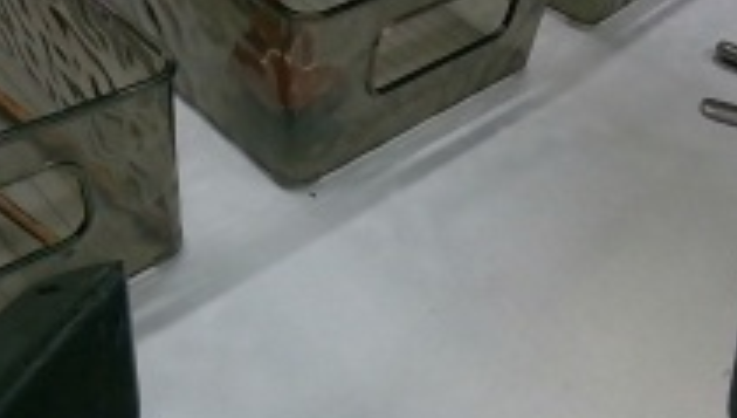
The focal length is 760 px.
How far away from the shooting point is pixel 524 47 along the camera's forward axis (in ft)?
1.159

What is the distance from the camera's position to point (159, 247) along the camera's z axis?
0.256 meters

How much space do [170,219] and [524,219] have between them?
13.4cm

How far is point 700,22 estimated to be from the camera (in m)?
0.421

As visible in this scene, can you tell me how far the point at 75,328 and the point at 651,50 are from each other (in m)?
0.373

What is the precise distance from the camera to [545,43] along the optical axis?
38.8cm

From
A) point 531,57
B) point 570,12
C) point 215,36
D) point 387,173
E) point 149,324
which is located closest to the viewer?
point 149,324

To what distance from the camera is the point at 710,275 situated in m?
0.287

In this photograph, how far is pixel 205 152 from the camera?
0.305 m

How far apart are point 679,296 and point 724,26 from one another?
8.37 inches

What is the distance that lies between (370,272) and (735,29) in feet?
0.910

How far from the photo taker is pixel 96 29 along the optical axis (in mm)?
246

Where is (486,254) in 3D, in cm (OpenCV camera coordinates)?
(4.4, 1.7, 28.3)

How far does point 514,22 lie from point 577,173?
7.1 centimetres

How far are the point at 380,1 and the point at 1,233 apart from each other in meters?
0.151

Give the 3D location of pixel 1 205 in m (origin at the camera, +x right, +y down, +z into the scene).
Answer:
(-0.127, -0.001, 0.265)

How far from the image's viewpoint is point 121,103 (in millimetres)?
206

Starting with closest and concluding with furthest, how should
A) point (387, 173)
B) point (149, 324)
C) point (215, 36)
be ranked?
point (149, 324) < point (215, 36) < point (387, 173)

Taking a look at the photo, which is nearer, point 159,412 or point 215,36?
point 159,412

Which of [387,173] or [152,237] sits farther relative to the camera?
[387,173]

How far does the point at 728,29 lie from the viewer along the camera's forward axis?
41.8 centimetres

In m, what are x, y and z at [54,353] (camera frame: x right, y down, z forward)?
(-0.031, 0.014, 0.075)

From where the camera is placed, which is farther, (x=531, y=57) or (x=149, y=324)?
(x=531, y=57)
